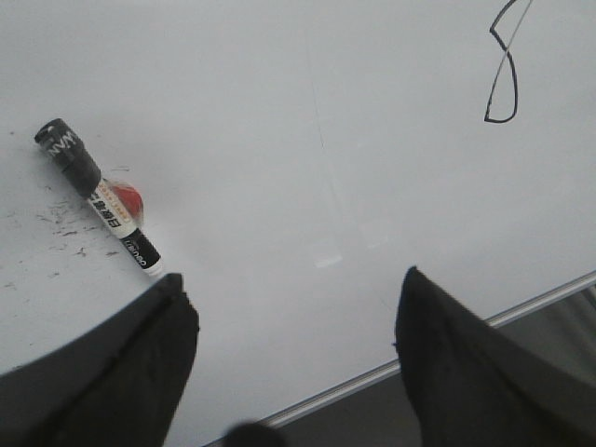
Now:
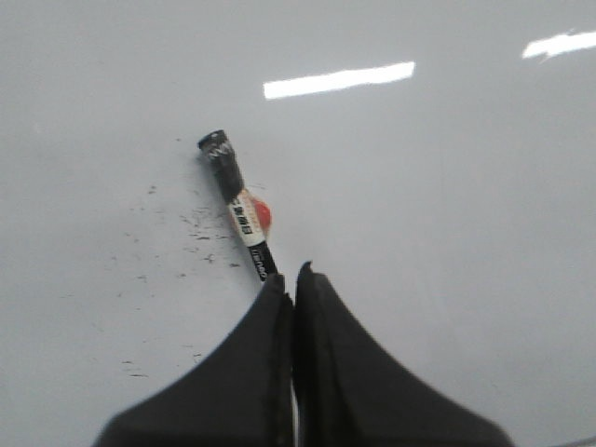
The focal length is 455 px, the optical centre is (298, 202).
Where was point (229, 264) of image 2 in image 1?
[106, 254]
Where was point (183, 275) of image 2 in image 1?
[57, 273]
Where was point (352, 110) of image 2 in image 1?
[211, 73]
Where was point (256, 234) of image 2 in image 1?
[125, 225]
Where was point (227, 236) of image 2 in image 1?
[97, 226]
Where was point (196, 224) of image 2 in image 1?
[57, 221]
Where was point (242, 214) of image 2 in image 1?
[104, 208]
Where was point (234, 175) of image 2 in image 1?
[86, 168]
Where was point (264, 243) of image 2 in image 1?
[137, 231]
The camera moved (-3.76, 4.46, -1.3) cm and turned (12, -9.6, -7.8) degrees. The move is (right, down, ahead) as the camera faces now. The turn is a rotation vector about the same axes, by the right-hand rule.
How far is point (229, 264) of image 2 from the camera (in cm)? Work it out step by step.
Match in image 1: (106, 254)
Lens distortion: small
With the camera's turn undone = (106, 254) rotated by (-12, 9.6, 7.8) degrees = (173, 327)
Parallax in y = 327 - 264 = 63 px
Pixels from centre = 327 - 202 = 125 px
Depth = (focal length · move down - pixels from centre · move ahead) / parallax = (455 · 4.46 - 125 · (-1.3)) / 63 = (2029.3 - (-162.5)) / 63 = 2191.8 / 63 = 34.8 cm
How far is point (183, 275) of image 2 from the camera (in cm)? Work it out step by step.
Match in image 1: (57, 273)
Lens distortion: small
With the camera's turn undone = (57, 273) rotated by (-12, 9.6, 7.8) degrees = (125, 338)
Parallax in y = 338 - 275 = 63 px
Pixels from centre = 338 - 202 = 136 px
Depth = (focal length · move down - pixels from centre · move ahead) / parallax = (455 · 4.46 - 136 · (-1.3)) / 63 = (2029.3 - (-176.8)) / 63 = 2206.1 / 63 = 35.0 cm
